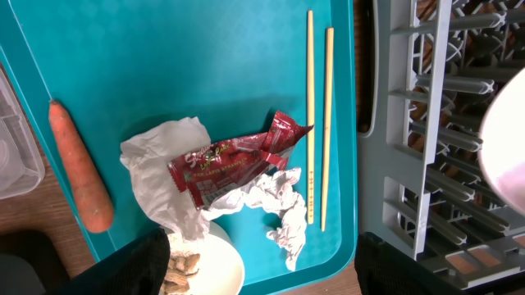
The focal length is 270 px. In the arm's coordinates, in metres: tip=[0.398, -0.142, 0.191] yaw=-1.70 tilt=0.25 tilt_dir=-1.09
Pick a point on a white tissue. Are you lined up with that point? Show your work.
White tissue: at (179, 136)
Going straight down, the gripper lands at: (224, 124)
Offset right in the picture ≈ -0.043 m
Offset up in the picture ≈ -0.008 m
Picture right, in the arm's axes = (cos(yaw), sin(yaw)) = (cos(-1.70), sin(-1.70)) = (-0.129, -0.992)
Picture up, in the arm's axes = (-sin(yaw), cos(yaw)) = (0.992, -0.129)
Move = offset right * picture right + offset up * picture up = -0.043 * (-0.129, -0.992) + (-0.008) * (0.992, -0.129) = (-0.002, 0.044) m
New position = tip + move = (0.398, -0.142) + (-0.002, 0.044) = (0.396, -0.098) m
Length of the move = sqrt((-0.002)^2 + 0.044^2) = 0.044 m
Lined up (within 0.02 m)? 0.044 >= 0.02, so no
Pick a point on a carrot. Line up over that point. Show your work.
Carrot: at (90, 192)
Going straight down, the gripper lands at: (224, 124)
Offset right in the picture ≈ -0.127 m
Offset up in the picture ≈ -0.056 m
Picture right, in the arm's axes = (cos(yaw), sin(yaw)) = (cos(-1.70), sin(-1.70)) = (-0.129, -0.992)
Picture up, in the arm's axes = (-sin(yaw), cos(yaw)) = (0.992, -0.129)
Move = offset right * picture right + offset up * picture up = -0.127 * (-0.129, -0.992) + (-0.056) * (0.992, -0.129) = (-0.039, 0.133) m
New position = tip + move = (0.398, -0.142) + (-0.039, 0.133) = (0.359, -0.009) m
Length of the move = sqrt((-0.039)^2 + 0.133^2) = 0.139 m
Lined up to begin with (within 0.02 m)? 0.139 >= 0.02, so no
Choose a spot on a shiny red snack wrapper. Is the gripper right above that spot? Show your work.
Shiny red snack wrapper: at (217, 168)
Going straight down, the gripper lands at: (224, 124)
Offset right in the picture ≈ -0.009 m
Offset up in the picture ≈ -0.035 m
Picture right, in the arm's axes = (cos(yaw), sin(yaw)) = (cos(-1.70), sin(-1.70)) = (-0.129, -0.992)
Picture up, in the arm's axes = (-sin(yaw), cos(yaw)) = (0.992, -0.129)
Move = offset right * picture right + offset up * picture up = -0.009 * (-0.129, -0.992) + (-0.035) * (0.992, -0.129) = (-0.034, 0.013) m
New position = tip + move = (0.398, -0.142) + (-0.034, 0.013) = (0.364, -0.129) m
Length of the move = sqrt((-0.034)^2 + 0.013^2) = 0.036 m
Lined up (within 0.02 m)? 0.036 >= 0.02, so no
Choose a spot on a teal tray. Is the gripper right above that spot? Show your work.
Teal tray: at (144, 62)
Going straight down, the gripper lands at: (224, 124)
Offset right in the picture ≈ -0.069 m
Offset up in the picture ≈ 0.061 m
Picture right, in the arm's axes = (cos(yaw), sin(yaw)) = (cos(-1.70), sin(-1.70)) = (-0.129, -0.992)
Picture up, in the arm's axes = (-sin(yaw), cos(yaw)) = (0.992, -0.129)
Move = offset right * picture right + offset up * picture up = -0.069 * (-0.129, -0.992) + 0.061 * (0.992, -0.129) = (0.069, 0.061) m
New position = tip + move = (0.398, -0.142) + (0.069, 0.061) = (0.467, -0.081) m
Length of the move = sqrt(0.069^2 + 0.061^2) = 0.092 m
Lined up (within 0.02 m)? 0.092 >= 0.02, so no
